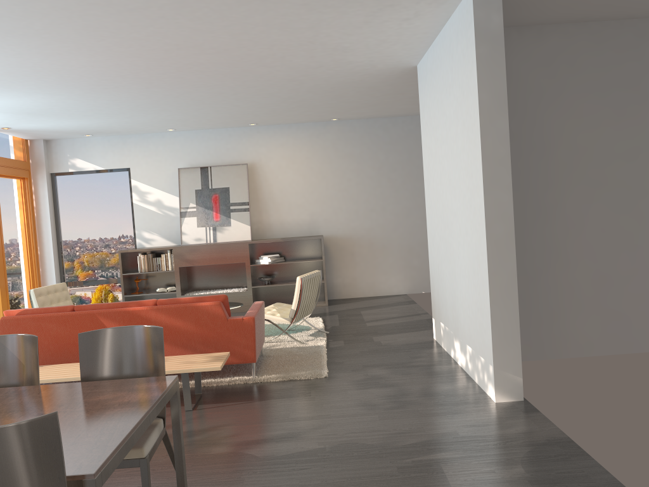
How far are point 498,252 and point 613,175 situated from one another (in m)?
1.88

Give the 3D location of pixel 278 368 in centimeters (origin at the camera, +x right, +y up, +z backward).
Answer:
(-46, -130, -562)

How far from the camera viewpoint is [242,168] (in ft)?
32.0

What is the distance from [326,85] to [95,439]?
18.6 ft

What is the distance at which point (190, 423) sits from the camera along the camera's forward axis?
4317 mm

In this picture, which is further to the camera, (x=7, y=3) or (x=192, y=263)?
(x=192, y=263)

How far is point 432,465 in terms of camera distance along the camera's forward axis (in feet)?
11.0

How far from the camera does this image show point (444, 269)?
5.74 meters

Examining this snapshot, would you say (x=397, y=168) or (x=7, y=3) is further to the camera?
(x=397, y=168)

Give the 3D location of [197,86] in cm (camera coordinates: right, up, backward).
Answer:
(-151, 181, -668)

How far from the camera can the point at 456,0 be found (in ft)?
14.6

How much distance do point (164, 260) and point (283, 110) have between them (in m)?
3.17

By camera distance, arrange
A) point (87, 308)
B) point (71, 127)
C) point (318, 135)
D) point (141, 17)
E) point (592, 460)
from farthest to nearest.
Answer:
1. point (318, 135)
2. point (71, 127)
3. point (87, 308)
4. point (141, 17)
5. point (592, 460)

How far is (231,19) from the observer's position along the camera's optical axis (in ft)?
14.8

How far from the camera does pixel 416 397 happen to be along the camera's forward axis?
4.56 meters

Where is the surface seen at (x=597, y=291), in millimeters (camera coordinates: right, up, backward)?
(2596, -502, -5347)

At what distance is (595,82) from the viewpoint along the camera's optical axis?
17.3ft

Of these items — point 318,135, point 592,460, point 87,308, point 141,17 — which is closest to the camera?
point 592,460

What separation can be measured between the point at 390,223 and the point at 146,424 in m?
7.82

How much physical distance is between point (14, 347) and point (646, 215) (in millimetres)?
5328

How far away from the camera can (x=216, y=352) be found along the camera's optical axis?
5238 millimetres

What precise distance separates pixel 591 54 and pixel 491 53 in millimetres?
1660

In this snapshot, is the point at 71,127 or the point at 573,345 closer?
the point at 573,345
